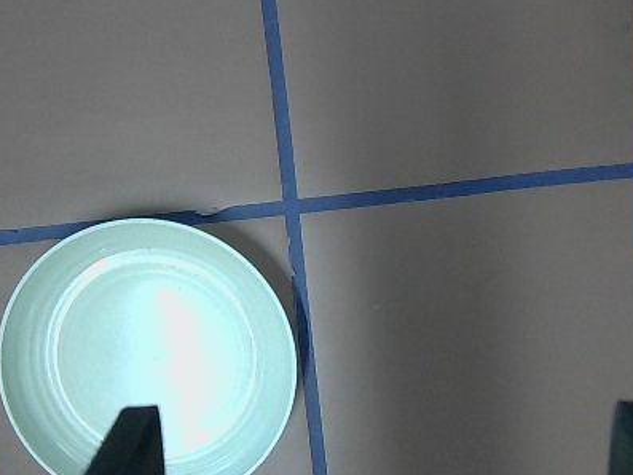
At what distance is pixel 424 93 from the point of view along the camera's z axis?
1.588ft

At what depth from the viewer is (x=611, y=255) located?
19.44 inches

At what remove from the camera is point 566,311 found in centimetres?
50.0

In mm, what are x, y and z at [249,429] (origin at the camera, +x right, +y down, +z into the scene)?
(-45, 130, 503)

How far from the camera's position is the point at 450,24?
1.568 ft

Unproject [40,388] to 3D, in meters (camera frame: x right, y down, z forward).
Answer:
(-0.186, 0.102, 0.507)

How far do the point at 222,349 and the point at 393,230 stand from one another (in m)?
0.140

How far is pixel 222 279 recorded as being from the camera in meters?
0.493

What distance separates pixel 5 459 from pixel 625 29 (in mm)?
511

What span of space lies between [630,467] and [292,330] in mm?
381

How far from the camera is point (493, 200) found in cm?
49.2

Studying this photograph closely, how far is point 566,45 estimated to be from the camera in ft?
1.565

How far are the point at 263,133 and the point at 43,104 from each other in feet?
0.478

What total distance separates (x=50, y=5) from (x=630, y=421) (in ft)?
1.502

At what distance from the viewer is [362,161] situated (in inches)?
19.35

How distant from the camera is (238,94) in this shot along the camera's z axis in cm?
48.9

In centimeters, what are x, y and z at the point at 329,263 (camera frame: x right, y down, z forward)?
(0.9, 1.8, 50.1)

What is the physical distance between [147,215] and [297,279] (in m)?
0.109
